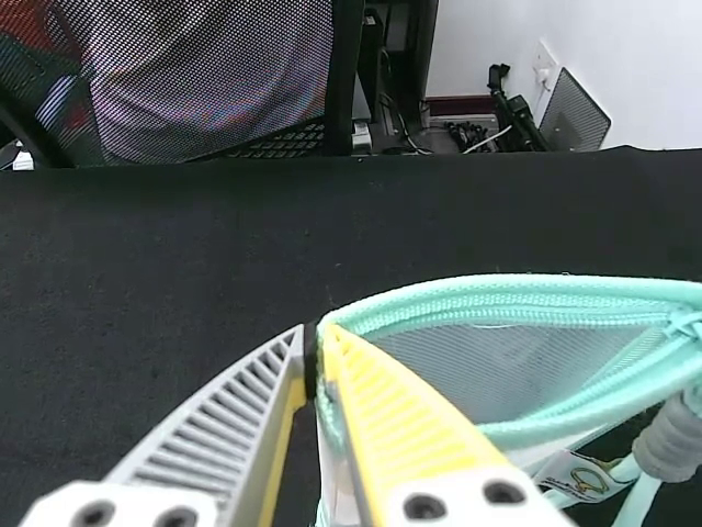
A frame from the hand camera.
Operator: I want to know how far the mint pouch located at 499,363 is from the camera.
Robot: 15.9 centimetres
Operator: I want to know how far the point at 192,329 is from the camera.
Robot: 32.8 centimetres
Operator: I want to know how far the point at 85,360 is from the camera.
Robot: 31.5 centimetres
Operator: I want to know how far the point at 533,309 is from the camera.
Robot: 14.8 centimetres
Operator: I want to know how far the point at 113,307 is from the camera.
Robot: 33.6 centimetres
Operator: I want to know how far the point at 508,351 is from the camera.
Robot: 15.7 centimetres
